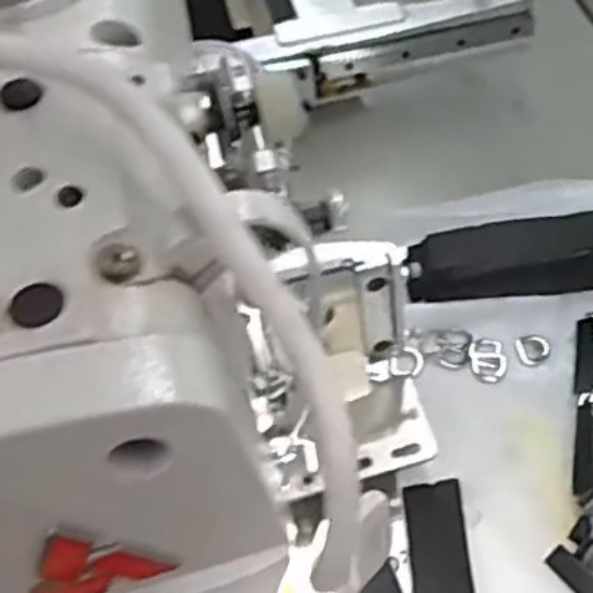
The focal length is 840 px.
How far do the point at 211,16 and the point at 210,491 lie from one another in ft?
1.786

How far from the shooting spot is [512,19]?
1.905 ft

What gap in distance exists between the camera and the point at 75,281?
198 millimetres

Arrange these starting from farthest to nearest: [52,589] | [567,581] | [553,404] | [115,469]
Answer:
1. [553,404]
2. [567,581]
3. [52,589]
4. [115,469]

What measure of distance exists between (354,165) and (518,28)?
154mm

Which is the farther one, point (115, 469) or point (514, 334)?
point (514, 334)

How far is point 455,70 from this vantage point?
0.622 metres

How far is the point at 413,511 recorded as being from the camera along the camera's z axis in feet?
1.375

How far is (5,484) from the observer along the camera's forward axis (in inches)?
7.27

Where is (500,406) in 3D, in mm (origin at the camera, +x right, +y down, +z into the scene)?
(113, 61, 451)

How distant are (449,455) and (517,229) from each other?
145 millimetres

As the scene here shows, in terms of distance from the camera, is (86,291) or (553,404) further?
(553,404)

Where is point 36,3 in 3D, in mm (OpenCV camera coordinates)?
(-73, -84, 261)

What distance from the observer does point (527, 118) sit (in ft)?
2.087

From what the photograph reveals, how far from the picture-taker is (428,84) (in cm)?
62.6

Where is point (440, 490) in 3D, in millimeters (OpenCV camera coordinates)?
(74, 100, 423)

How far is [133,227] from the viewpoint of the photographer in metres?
0.208

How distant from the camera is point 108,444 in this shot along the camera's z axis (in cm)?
18.6

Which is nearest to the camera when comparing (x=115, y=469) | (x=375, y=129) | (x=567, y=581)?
(x=115, y=469)

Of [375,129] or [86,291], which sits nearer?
[86,291]

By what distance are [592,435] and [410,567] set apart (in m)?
0.117

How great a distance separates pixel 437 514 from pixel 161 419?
0.861ft

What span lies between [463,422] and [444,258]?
9.8cm
